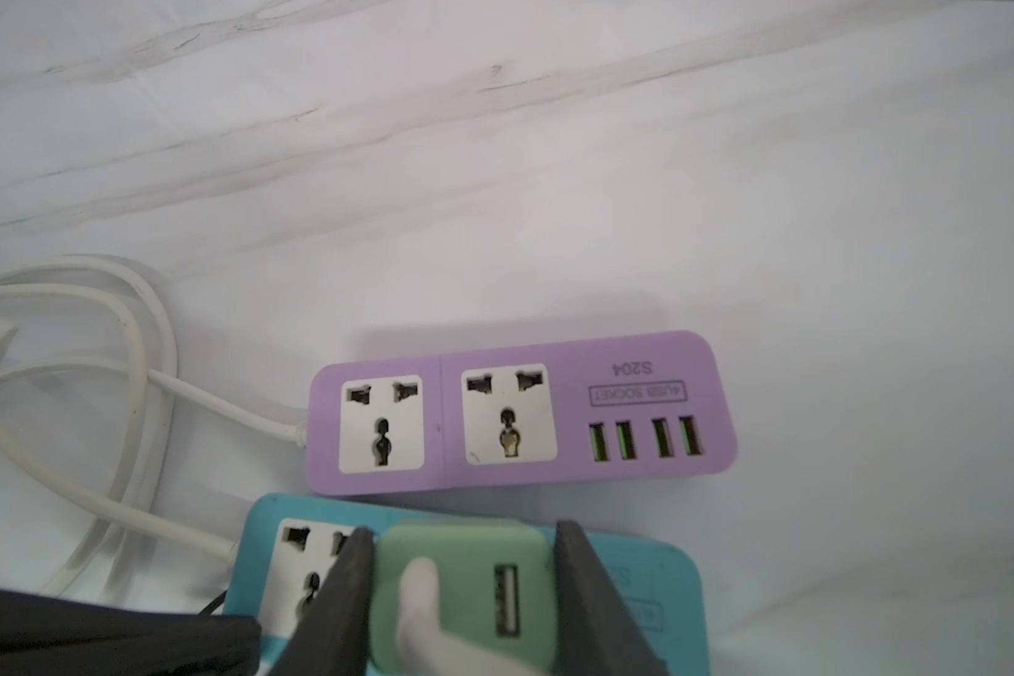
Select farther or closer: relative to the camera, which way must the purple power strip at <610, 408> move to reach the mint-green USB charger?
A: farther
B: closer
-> B
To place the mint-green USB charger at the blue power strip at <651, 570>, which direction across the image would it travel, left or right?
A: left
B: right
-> B
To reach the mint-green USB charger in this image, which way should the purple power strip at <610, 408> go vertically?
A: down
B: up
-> A
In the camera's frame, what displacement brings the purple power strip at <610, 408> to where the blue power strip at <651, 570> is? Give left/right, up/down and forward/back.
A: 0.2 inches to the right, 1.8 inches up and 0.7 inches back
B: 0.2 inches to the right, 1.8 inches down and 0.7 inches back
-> B
